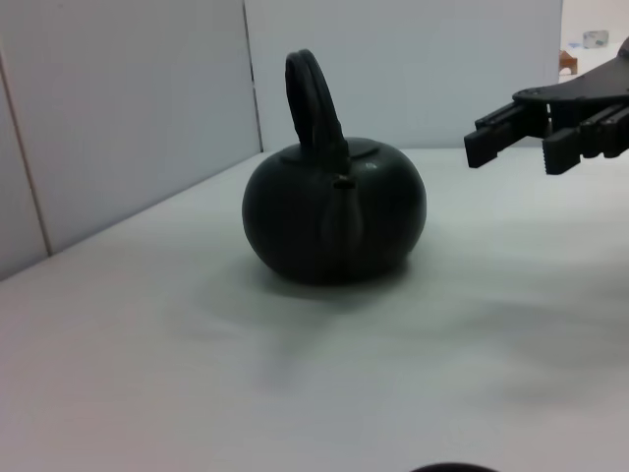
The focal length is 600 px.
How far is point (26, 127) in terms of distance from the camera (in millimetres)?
500

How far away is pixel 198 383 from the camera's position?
12.49 inches

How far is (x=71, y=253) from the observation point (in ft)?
1.76

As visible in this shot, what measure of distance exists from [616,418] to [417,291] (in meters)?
0.15

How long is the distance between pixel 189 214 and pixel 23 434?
13.42 inches

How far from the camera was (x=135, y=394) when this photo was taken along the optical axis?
314 mm

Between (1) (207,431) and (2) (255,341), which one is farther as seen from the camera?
(2) (255,341)

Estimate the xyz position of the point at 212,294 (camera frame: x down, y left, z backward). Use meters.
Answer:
(0.040, 0.067, -0.423)

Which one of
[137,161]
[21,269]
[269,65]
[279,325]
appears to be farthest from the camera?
[269,65]

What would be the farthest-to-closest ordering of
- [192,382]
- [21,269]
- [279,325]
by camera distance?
[21,269], [279,325], [192,382]

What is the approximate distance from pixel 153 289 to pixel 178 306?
1.62 inches

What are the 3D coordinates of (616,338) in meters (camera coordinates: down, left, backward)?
(0.053, -0.162, -0.318)

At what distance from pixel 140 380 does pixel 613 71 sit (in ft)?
1.02

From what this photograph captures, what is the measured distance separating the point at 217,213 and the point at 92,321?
0.734ft

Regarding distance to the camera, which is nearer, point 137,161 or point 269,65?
point 137,161

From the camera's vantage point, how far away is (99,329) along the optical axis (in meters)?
0.39

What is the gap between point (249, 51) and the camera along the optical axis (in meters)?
0.82

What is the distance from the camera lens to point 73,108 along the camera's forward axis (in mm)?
544

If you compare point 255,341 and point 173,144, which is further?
point 173,144

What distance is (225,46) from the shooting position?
30.01 inches

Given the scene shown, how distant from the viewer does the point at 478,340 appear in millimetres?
329

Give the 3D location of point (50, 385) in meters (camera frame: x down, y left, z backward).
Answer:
(0.081, 0.141, -0.331)
